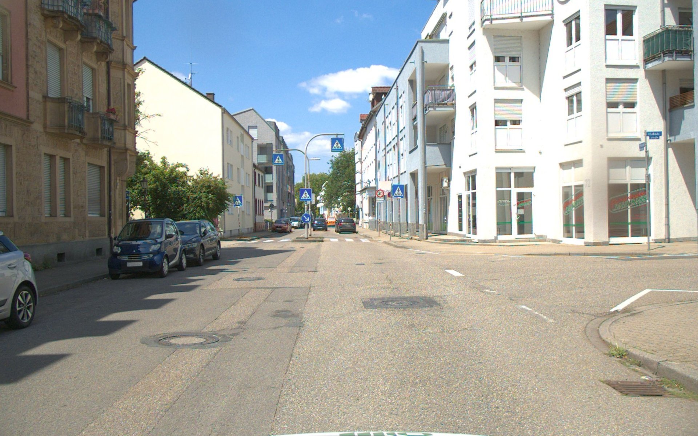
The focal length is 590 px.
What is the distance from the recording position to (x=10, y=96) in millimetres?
15922

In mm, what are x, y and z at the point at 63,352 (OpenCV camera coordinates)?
(-3422, 1548, 6899)

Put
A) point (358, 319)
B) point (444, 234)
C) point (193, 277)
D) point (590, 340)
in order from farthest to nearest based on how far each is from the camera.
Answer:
1. point (444, 234)
2. point (193, 277)
3. point (358, 319)
4. point (590, 340)

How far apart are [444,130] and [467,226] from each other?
7.00 m

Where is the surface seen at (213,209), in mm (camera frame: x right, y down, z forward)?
(-9994, -332, 41491)

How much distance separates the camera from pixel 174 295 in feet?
38.8

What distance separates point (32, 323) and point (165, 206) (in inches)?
1328

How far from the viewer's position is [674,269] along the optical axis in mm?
13720

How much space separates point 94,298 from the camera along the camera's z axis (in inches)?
467

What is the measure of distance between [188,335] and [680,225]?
871 inches

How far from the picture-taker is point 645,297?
10166 mm

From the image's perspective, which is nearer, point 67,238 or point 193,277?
point 193,277

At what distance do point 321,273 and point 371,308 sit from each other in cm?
575

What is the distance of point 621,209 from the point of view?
76.5 ft

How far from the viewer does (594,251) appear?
66.9ft

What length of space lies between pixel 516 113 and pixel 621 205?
6.44 meters

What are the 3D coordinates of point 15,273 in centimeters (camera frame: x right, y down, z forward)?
(-485, 80, 840)

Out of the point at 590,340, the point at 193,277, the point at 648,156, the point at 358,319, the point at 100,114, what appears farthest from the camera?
the point at 648,156

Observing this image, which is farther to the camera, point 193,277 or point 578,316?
point 193,277

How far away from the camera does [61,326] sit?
28.7 ft

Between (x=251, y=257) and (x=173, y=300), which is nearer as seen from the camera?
(x=173, y=300)

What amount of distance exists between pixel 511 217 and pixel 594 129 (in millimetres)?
6868

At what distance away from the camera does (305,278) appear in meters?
14.4
